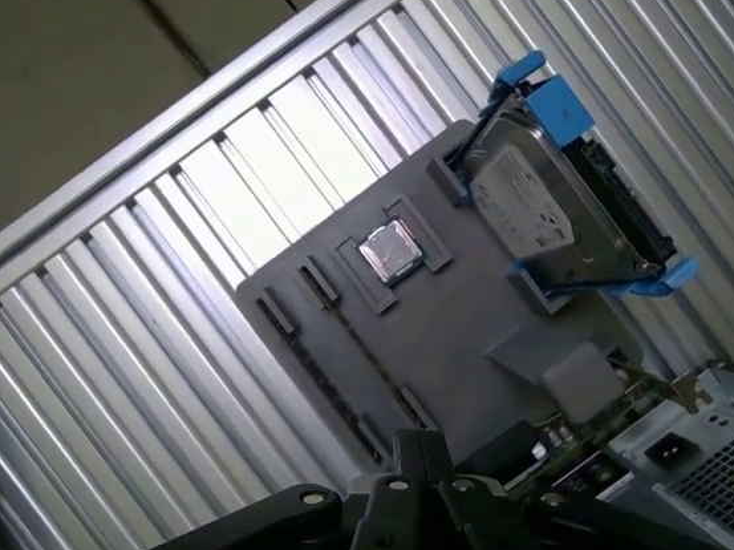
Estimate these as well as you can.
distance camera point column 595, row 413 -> Its depth is about 22.8 cm.
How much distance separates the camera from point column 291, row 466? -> The camera is 36.8 cm from point column 291, row 466.
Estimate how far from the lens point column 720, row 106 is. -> Around 37.3 cm.
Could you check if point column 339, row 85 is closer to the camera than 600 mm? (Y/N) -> Y
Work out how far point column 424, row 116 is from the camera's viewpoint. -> It's about 37.5 cm away.
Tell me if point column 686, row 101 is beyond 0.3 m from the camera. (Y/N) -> Y
